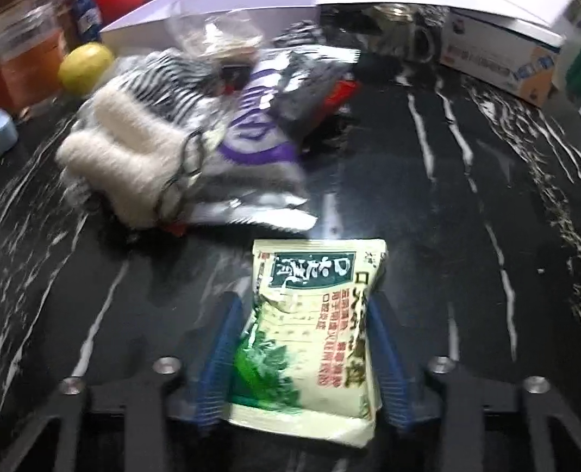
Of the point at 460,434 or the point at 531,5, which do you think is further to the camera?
the point at 531,5

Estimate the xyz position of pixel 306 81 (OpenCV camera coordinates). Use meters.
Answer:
(0.008, -0.080, 0.162)

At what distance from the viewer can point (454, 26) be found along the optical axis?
246 millimetres

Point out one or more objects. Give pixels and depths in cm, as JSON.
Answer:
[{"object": "black marble table", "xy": [500, 188], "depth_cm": 16.9}, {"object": "tissue box", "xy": [500, 53], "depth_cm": 23.0}, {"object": "toy", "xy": [131, 144], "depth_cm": 12.8}, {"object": "pouch", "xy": [256, 150], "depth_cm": 14.4}]

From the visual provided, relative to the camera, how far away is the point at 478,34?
234mm

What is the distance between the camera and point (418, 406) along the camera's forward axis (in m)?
0.065

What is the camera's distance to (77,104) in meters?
0.266

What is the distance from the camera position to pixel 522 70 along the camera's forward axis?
225mm

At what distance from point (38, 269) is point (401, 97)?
0.906ft

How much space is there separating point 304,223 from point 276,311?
40 mm

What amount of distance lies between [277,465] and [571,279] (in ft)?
0.530

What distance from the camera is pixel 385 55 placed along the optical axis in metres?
0.294

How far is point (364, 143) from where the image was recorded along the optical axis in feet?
0.650

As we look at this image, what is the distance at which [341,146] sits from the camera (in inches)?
7.76

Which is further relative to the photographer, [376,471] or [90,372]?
[90,372]

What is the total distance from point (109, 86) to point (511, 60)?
0.318 m

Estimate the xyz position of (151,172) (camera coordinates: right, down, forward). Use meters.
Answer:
(-0.059, -0.026, 0.131)

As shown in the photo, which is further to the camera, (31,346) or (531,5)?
(531,5)
